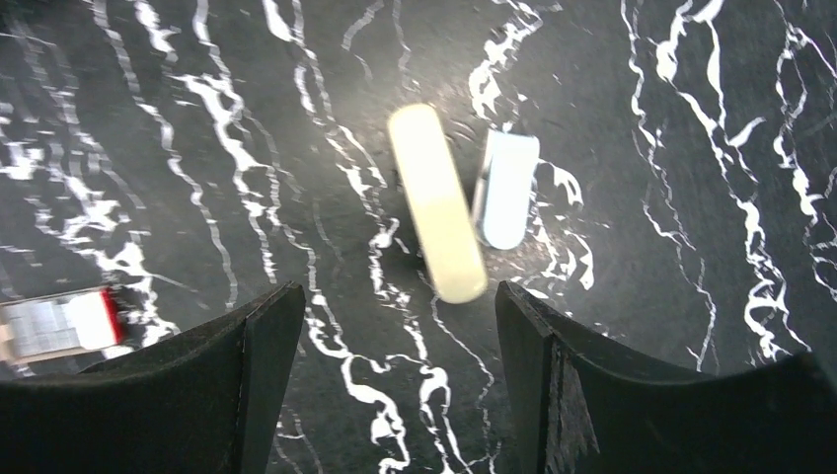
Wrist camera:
1. Lateral offset direction of the spot at (x=508, y=193) relative to the TCP: left or right?
My answer: right.
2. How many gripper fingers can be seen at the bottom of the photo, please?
Two
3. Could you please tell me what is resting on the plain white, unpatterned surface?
The surface is actually dark with white marble-like veins, and a few small objects are resting on it.
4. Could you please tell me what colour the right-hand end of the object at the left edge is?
Red
